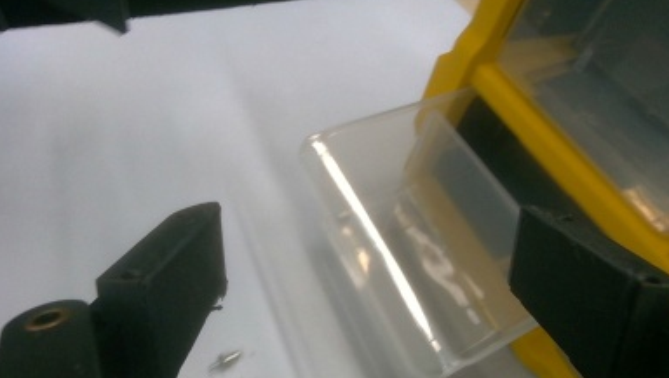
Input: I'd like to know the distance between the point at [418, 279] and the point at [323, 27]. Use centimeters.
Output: Approximately 29.1 cm
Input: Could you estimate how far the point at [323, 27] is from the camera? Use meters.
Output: Approximately 0.411 m
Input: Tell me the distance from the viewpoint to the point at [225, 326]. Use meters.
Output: Approximately 0.223 m
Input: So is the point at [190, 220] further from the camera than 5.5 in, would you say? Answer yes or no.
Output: No
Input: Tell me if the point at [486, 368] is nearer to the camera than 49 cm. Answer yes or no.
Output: Yes
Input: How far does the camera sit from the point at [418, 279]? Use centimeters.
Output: Approximately 25.4 cm
